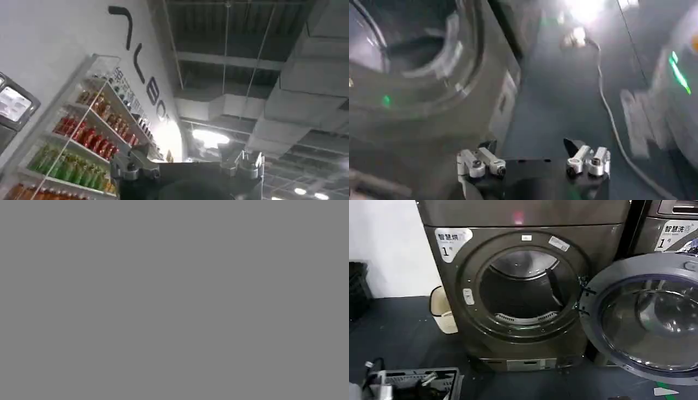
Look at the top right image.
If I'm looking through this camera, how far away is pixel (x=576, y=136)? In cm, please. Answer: approx. 57.6 centimetres
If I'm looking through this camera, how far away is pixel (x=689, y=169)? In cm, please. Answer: approx. 43.2 centimetres
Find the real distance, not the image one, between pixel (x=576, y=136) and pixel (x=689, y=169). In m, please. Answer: approx. 0.278 metres
